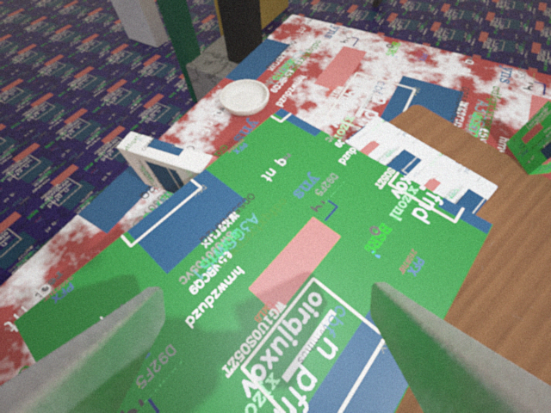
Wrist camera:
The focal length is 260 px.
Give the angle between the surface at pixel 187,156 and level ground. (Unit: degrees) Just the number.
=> 0
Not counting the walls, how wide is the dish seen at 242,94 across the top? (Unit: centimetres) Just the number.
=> 5.8
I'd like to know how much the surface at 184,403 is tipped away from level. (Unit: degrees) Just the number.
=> 0
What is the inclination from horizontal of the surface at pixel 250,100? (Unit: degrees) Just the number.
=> 0
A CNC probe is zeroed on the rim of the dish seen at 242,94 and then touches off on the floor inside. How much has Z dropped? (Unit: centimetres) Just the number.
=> 1.2
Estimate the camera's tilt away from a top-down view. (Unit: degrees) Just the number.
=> 31
